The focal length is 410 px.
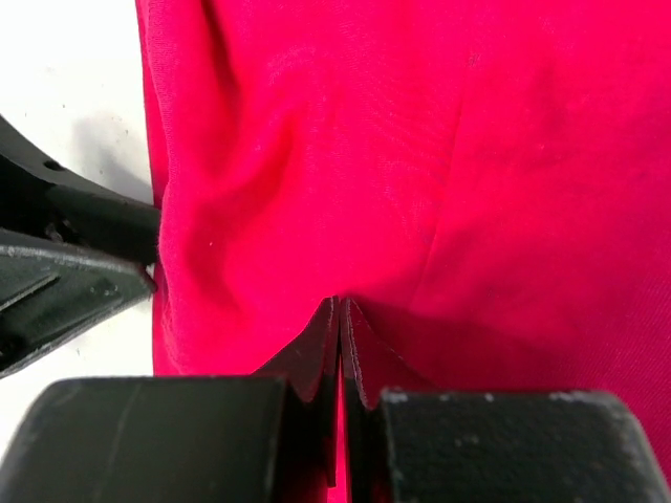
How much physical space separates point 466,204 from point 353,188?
1.45 inches

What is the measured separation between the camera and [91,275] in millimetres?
159

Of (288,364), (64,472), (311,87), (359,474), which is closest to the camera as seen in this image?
(64,472)

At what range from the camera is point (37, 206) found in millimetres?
195

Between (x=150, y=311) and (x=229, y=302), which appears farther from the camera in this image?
(x=150, y=311)

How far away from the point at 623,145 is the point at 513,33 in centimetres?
3.9

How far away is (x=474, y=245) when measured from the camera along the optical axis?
0.12 meters

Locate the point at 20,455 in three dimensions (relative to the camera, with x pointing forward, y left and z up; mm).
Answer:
(31, 24, -15)

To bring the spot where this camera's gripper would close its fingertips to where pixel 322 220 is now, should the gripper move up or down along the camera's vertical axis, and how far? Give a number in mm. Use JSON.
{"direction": "up", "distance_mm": 31}

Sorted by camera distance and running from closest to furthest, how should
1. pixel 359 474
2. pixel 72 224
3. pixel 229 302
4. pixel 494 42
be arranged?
pixel 359 474
pixel 494 42
pixel 229 302
pixel 72 224

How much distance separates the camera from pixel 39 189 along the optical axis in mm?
190

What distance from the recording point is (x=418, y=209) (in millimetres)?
122

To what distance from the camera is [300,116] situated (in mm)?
141

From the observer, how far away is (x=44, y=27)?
10.28 inches

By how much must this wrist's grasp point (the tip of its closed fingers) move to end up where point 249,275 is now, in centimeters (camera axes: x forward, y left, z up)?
(1.3, 3.6, 1.1)

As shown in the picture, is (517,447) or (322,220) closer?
(517,447)

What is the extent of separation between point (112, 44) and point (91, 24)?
0.02m

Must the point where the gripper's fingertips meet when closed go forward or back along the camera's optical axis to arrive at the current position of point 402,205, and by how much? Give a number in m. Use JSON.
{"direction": "back", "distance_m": 0.025}

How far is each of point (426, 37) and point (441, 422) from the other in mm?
115

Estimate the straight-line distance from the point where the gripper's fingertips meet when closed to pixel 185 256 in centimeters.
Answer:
6.7

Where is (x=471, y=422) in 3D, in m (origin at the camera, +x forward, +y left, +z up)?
(0.032, -0.010, -0.013)

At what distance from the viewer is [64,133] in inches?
10.65

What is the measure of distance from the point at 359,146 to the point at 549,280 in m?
0.07

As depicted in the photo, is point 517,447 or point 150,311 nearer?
point 517,447

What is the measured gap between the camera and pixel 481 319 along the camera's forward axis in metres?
0.12

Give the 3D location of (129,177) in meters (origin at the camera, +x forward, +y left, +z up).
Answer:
(0.233, 0.122, 0.046)

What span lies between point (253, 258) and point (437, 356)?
0.08 metres
